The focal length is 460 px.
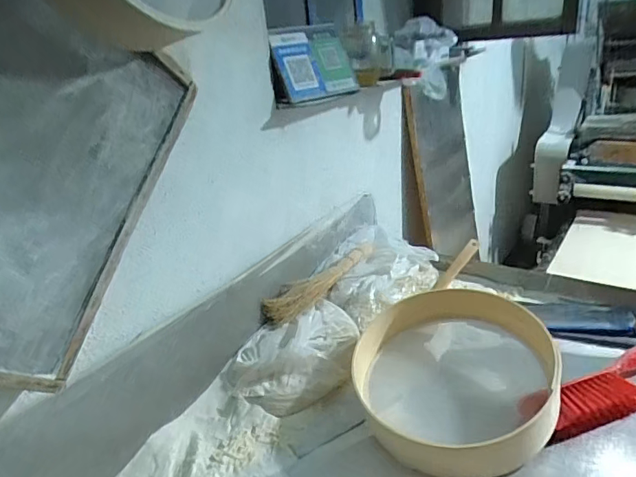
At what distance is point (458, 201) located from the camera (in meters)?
1.430

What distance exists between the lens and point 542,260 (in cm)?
168.8

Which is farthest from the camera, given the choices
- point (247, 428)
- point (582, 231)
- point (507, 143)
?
point (507, 143)

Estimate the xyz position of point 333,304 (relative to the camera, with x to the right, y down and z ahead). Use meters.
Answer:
(0.031, 0.128, 0.897)

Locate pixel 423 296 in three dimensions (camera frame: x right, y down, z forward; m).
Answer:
(0.177, 0.097, 0.771)

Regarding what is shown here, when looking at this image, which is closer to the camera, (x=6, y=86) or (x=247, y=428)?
(x=6, y=86)

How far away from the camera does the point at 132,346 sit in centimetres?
64.6

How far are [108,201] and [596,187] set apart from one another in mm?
1675

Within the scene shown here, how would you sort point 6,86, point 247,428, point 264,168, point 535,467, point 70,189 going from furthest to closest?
point 264,168
point 247,428
point 535,467
point 70,189
point 6,86

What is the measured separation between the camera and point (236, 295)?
30.40 inches

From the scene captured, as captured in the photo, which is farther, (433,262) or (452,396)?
(433,262)

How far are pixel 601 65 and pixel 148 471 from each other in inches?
80.89

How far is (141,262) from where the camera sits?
2.153 feet

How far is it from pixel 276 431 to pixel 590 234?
143.3cm

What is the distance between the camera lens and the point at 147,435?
2.324 ft

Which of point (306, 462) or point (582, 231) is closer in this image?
point (306, 462)

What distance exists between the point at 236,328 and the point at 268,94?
41.0cm

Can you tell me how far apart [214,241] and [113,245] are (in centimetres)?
21.1

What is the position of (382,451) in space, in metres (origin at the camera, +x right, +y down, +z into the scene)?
(0.092, 0.304, 0.656)

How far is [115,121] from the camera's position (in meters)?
0.527

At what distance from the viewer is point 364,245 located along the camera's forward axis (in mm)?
1008

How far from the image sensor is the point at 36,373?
49.2 centimetres

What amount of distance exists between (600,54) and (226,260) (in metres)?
1.783
